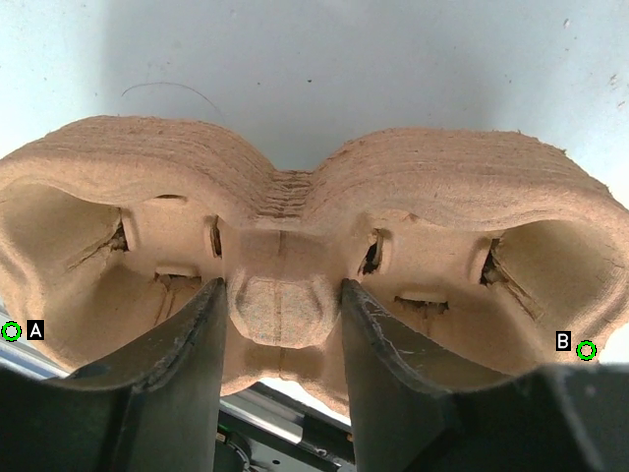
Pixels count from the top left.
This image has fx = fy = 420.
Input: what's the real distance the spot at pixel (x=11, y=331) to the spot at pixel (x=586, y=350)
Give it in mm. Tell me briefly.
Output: Around 335 millimeters, point to point.
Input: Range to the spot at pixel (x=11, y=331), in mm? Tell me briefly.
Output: Approximately 284 millimeters.
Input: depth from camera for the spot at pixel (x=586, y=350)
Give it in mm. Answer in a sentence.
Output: The spot at pixel (x=586, y=350) sits about 134 millimeters away.
